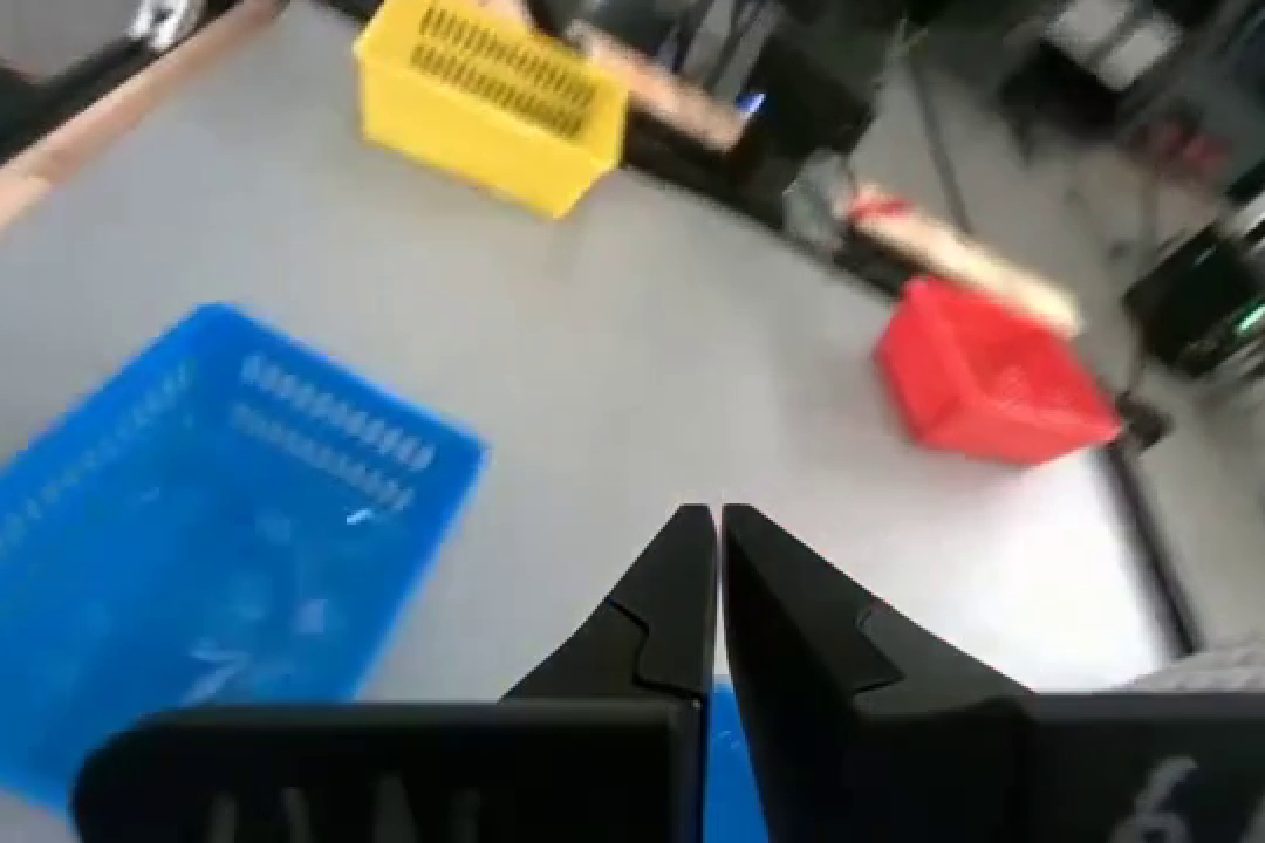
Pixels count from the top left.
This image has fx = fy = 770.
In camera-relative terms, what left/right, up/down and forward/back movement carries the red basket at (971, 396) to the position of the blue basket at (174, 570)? left: 352 millimeters, down: 64 millimeters, back: 204 millimeters
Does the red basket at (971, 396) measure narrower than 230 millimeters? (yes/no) yes
